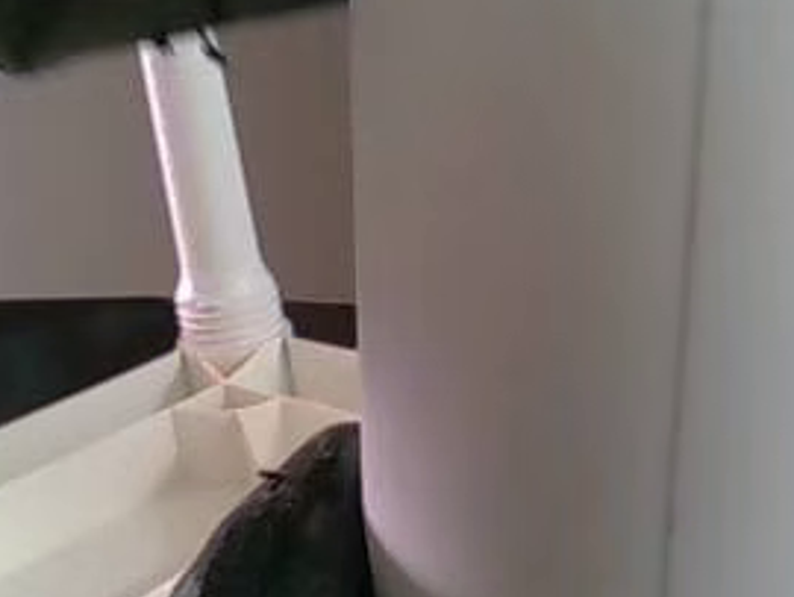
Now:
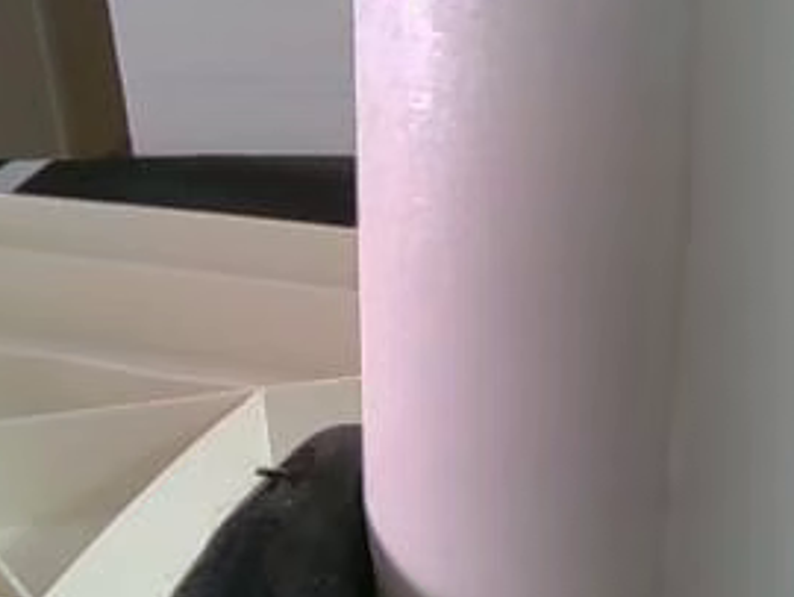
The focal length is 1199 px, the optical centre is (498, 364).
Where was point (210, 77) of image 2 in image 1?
hidden
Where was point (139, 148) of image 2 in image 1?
hidden
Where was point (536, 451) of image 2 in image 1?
moved
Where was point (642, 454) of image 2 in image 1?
moved
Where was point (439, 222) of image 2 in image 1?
moved
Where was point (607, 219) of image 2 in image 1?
moved
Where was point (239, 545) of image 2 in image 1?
on the gripper
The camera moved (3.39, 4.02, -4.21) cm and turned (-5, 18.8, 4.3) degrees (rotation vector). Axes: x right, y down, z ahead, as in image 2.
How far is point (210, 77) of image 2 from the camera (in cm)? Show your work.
In image 1: hidden, so can't triangulate
Estimated depth ~ 68.2 cm
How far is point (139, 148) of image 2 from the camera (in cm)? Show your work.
In image 1: hidden, so can't triangulate
Estimated depth ~ 71.0 cm
